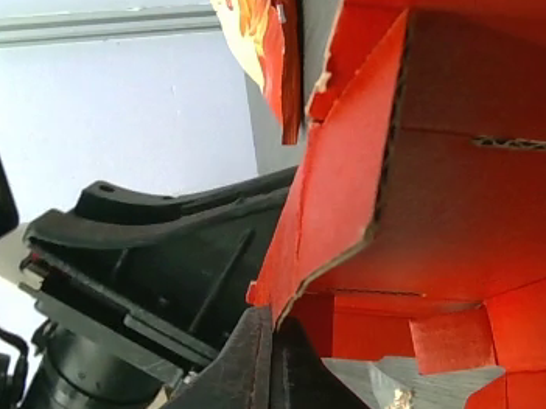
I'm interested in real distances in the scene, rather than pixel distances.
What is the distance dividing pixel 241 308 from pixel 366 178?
188mm

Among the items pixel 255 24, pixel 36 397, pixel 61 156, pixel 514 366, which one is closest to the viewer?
pixel 514 366

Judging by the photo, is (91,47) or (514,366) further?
(91,47)

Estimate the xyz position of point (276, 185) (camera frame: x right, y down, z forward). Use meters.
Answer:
(0.001, -0.008, 0.264)

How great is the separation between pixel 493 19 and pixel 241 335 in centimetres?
8.1

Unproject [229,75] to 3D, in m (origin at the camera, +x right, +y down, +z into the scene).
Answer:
(-0.065, -0.192, 0.933)

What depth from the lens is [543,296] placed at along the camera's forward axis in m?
0.161

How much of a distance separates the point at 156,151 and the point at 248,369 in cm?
82.3

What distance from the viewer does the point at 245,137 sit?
0.920 metres

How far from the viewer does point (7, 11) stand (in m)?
0.873

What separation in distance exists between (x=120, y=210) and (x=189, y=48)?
0.695m

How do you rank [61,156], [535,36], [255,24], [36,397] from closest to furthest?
1. [535,36]
2. [36,397]
3. [255,24]
4. [61,156]

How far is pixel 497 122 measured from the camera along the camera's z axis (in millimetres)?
83

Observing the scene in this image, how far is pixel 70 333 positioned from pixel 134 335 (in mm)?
39

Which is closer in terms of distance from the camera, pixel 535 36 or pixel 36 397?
pixel 535 36

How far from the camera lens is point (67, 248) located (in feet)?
0.808

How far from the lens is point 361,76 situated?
73 millimetres

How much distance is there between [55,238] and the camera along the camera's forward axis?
0.239m

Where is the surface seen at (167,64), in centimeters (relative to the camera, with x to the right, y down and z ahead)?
(-15.7, -20.6, 92.4)

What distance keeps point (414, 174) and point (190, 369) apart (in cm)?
17.2

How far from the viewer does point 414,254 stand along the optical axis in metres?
0.144

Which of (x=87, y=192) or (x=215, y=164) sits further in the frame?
(x=215, y=164)

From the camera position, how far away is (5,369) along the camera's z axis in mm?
277
